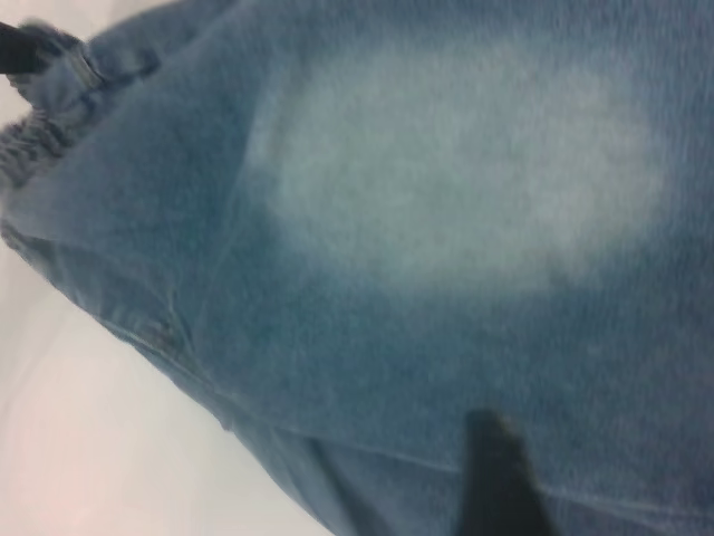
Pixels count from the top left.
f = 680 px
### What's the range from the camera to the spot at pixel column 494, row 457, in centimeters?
10.6 cm

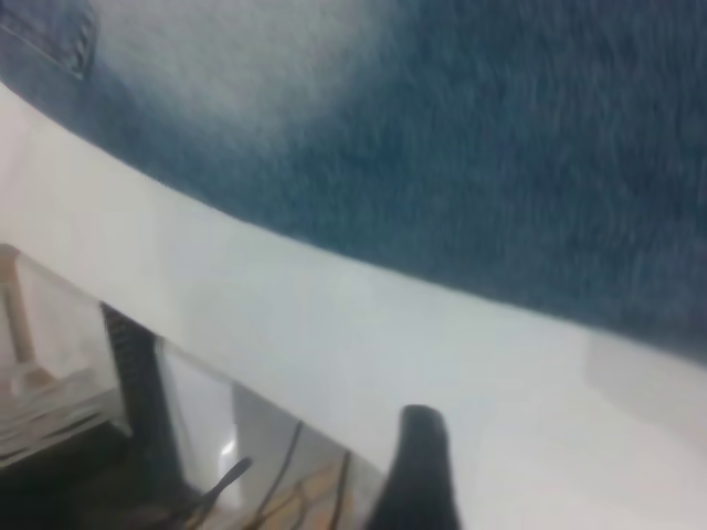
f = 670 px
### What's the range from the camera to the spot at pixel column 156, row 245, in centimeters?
29.2 cm

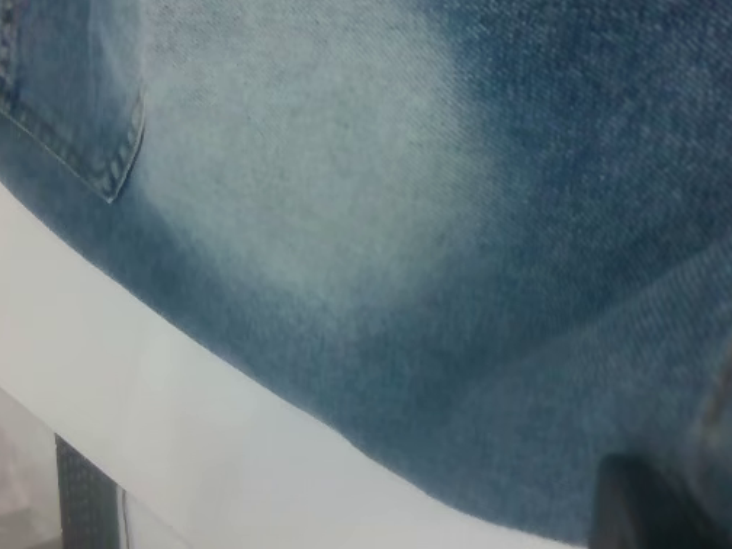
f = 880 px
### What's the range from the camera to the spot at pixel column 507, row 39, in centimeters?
17.3 cm

